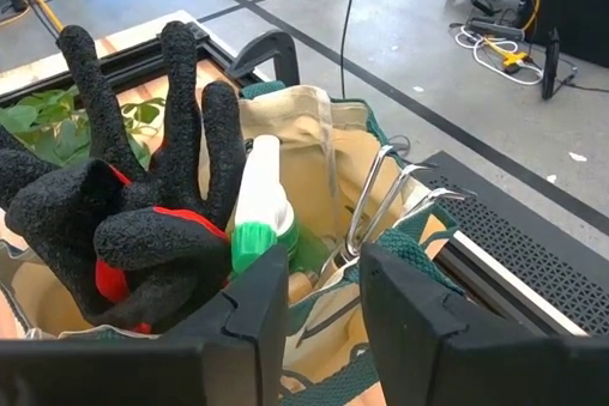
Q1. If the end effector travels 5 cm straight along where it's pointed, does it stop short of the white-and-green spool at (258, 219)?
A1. no

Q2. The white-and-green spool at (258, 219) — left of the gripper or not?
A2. yes

